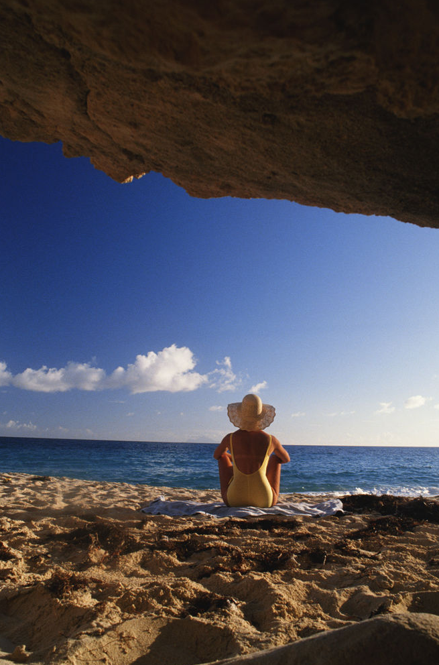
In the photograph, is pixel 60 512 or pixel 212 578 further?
pixel 60 512

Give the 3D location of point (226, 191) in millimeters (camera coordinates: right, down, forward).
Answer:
(67, -1127, 2945)

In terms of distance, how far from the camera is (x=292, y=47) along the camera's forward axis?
153cm

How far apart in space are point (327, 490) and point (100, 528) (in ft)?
30.5

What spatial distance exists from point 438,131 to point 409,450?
8438cm

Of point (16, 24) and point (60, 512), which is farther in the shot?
point (60, 512)

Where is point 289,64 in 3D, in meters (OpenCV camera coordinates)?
(0.32, -1.19, 1.64)

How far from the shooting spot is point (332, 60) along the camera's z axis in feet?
5.27

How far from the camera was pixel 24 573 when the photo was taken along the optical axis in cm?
296

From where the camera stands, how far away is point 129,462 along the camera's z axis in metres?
21.2

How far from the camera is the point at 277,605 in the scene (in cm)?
228

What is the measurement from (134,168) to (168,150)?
0.41 m

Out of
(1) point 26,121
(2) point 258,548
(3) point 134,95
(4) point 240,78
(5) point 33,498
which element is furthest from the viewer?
(5) point 33,498

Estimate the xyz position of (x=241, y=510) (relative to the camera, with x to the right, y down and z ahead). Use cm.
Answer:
(35, 269, 542)

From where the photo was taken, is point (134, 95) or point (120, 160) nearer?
point (134, 95)

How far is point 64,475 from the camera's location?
587 inches

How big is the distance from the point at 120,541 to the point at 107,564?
1.82 ft

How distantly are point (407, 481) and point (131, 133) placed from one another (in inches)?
655

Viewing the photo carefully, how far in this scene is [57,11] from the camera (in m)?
1.57

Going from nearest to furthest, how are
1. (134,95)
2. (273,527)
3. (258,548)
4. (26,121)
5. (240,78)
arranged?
(240,78), (134,95), (26,121), (258,548), (273,527)

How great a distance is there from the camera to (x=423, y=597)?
2.33 m

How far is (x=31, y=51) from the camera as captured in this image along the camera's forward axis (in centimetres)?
195

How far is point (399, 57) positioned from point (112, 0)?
3.88ft
